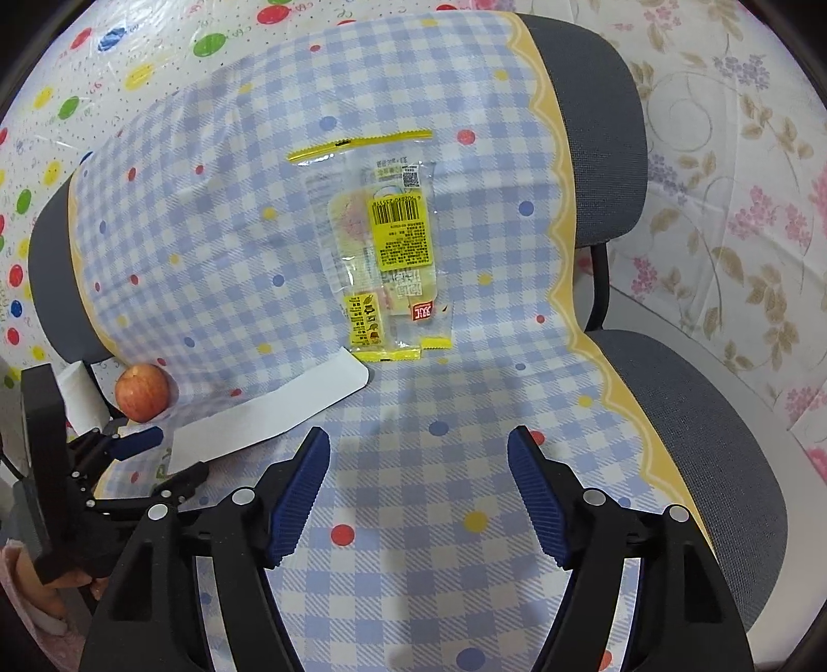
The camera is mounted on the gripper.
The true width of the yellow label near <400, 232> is 0.048 m.
